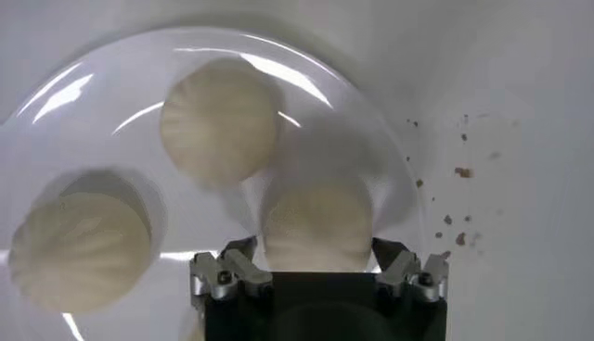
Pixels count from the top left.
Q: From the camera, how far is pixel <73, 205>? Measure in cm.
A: Somewhere near 20.1 centimetres.
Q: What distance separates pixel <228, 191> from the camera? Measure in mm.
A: Roughly 238 millimetres from the viewpoint.
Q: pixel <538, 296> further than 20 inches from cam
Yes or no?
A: No.
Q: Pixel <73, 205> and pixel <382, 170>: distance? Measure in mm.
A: roughly 219 millimetres
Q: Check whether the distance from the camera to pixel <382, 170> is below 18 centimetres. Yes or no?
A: No.
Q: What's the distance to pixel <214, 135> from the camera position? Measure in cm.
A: Maybe 21.1 centimetres.
